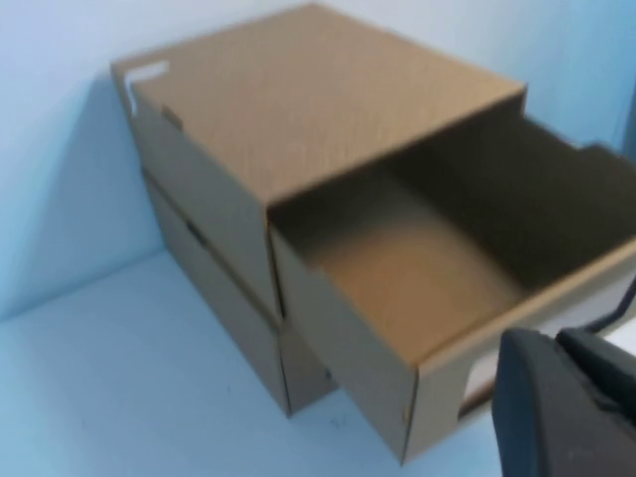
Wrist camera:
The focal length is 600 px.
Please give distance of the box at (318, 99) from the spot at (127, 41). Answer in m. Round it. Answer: 0.23 meters.
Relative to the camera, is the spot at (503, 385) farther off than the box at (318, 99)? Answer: No.
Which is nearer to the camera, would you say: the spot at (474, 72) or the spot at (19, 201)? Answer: The spot at (474, 72).
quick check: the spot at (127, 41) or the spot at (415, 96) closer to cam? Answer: The spot at (415, 96).
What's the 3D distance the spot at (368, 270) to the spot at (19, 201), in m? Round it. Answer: 0.40 meters.
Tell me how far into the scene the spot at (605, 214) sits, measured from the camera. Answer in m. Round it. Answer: 0.50 meters.
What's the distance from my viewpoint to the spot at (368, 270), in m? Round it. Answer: 0.57 meters.
